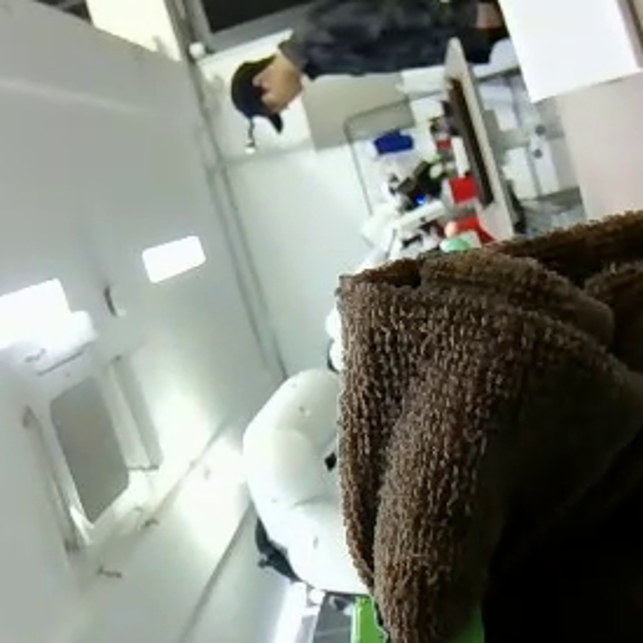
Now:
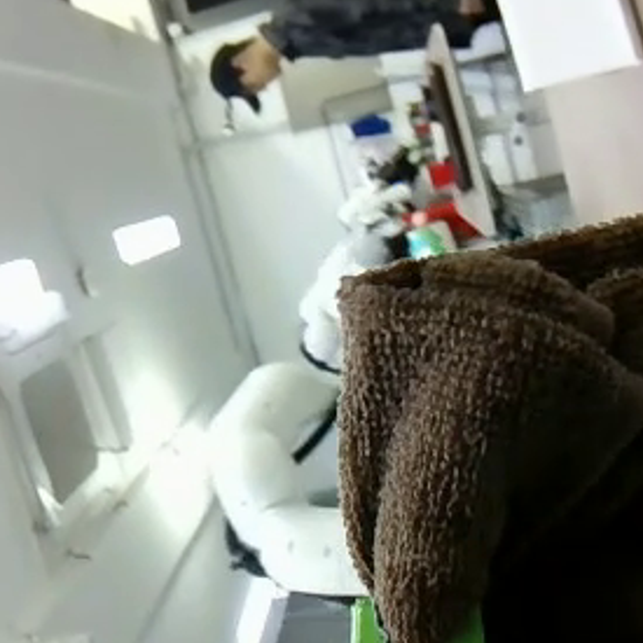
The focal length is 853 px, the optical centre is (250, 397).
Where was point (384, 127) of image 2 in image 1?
[407, 143]
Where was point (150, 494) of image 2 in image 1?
[181, 512]
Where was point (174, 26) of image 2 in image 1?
[196, 46]
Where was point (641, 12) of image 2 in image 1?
[642, 21]
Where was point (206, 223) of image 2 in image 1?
[233, 242]
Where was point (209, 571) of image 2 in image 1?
[241, 592]
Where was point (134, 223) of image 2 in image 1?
[162, 244]
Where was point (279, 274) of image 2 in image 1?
[305, 291]
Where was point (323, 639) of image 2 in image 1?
out of view
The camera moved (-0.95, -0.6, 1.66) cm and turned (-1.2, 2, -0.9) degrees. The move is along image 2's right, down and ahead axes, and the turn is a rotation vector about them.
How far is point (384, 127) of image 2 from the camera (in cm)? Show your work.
Match in image 1: (407, 143)
Lens distortion: too large to triangulate
Depth ≈ 582.3 cm
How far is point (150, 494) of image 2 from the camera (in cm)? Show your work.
Match in image 1: (181, 512)
Lens distortion: small
With the camera's turn undone = (181, 512) rotated by (1.2, -2, 0.9) degrees = (149, 493)
Disparity in x = 149 − 150 = -1 px, too small to triangulate
Depth ≈ 404.2 cm
